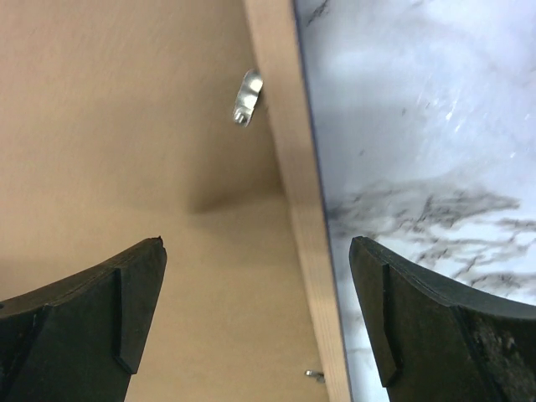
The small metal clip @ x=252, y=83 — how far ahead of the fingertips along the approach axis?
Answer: 41 millimetres.
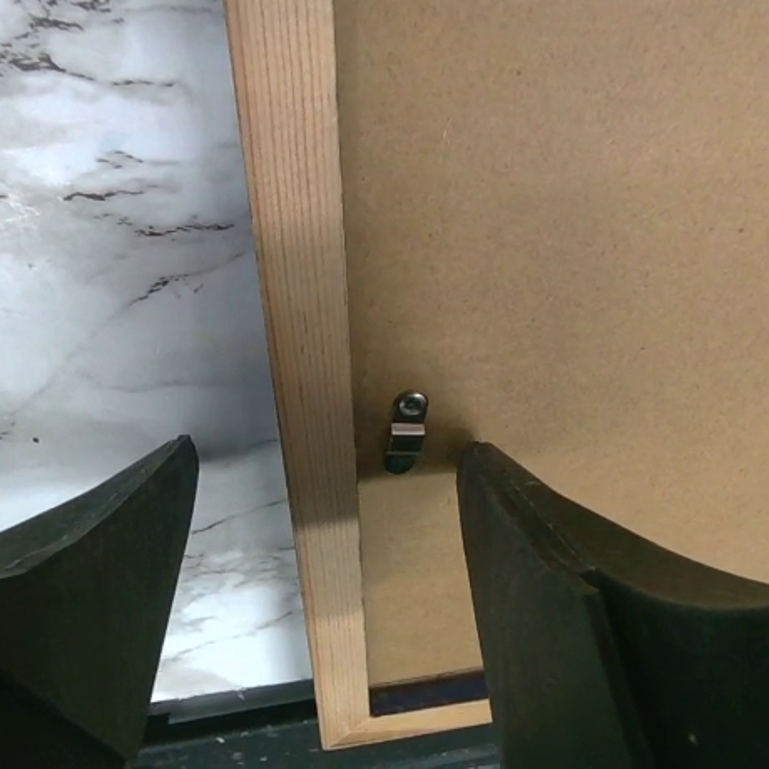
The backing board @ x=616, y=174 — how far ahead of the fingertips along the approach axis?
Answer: 26 millimetres.
